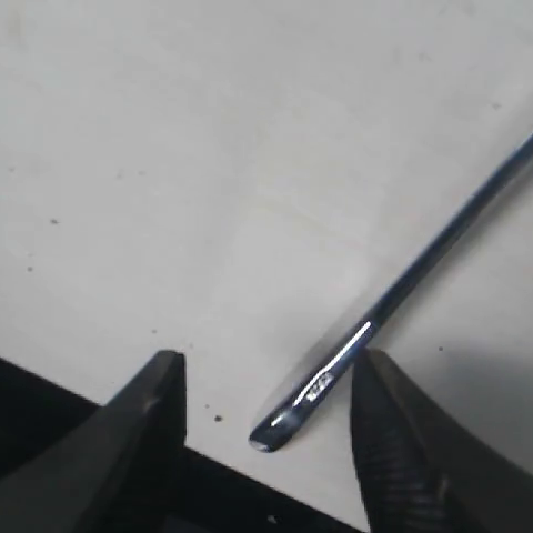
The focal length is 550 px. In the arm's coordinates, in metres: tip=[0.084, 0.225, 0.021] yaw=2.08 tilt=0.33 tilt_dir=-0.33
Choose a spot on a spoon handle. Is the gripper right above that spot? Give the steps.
Spoon handle: at (408, 283)
Where the gripper would land: (298, 303)
Error right in the image ~ 0.027 m
Error up in the image ~ 0.013 m
Image right, in the arm's axes = (cos(yaw), sin(yaw)) = (cos(2.08), sin(2.08)) = (-0.487, 0.873)
Image up, in the arm's axes = (-sin(yaw), cos(yaw)) = (-0.873, -0.487)
Move = error right * image right + error up * image up = 0.027 * (-0.487, 0.873) + 0.013 * (-0.873, -0.487) = (-0.024, 0.017) m
Target = tip + move = (0.084, 0.225) + (-0.024, 0.017) = (0.060, 0.242) m
Distance to move = sqrt((-0.024)**2 + 0.017**2) = 0.029 m
Lined up (within 0.02 m)? 0.029 >= 0.02, so no
